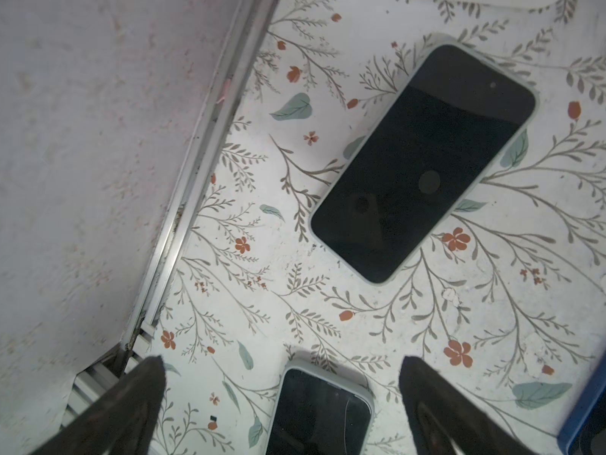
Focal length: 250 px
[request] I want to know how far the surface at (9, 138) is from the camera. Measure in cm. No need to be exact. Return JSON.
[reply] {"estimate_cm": 14}
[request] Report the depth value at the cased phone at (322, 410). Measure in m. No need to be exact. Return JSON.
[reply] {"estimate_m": 0.20}
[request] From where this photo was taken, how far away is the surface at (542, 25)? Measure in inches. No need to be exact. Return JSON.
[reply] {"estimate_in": 7}
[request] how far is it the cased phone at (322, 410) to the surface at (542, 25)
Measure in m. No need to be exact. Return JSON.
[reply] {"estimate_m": 0.28}
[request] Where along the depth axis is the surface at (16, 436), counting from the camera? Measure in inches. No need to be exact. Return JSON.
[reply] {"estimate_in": 9}
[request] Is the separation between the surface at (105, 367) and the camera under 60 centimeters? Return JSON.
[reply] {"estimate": true}
